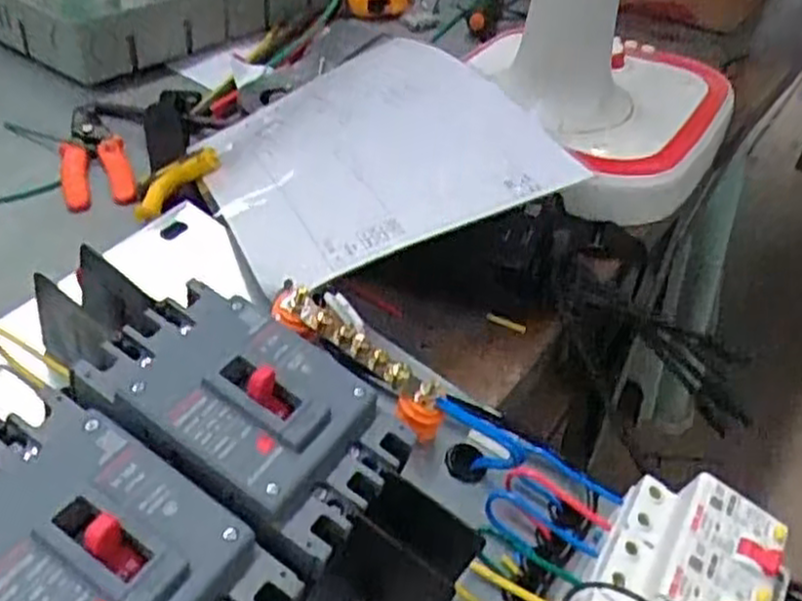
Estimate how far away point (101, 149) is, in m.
0.63
